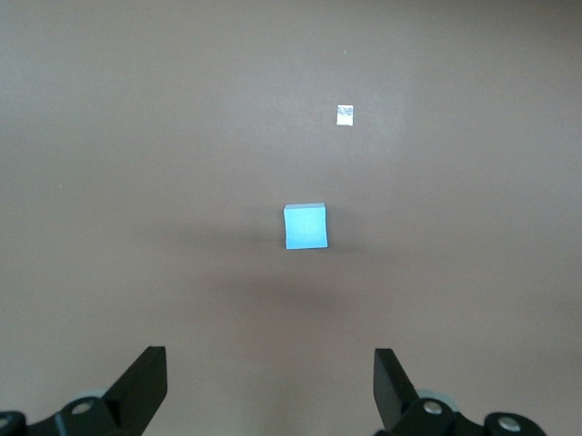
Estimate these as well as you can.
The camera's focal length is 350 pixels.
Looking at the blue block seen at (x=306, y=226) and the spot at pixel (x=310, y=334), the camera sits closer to the blue block seen at (x=306, y=226).
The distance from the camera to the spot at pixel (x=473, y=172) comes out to 54.9 cm.
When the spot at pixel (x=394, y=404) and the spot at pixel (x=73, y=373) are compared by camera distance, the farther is the spot at pixel (x=73, y=373).
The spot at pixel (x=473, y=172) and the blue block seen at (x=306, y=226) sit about 27.7 cm from each other.
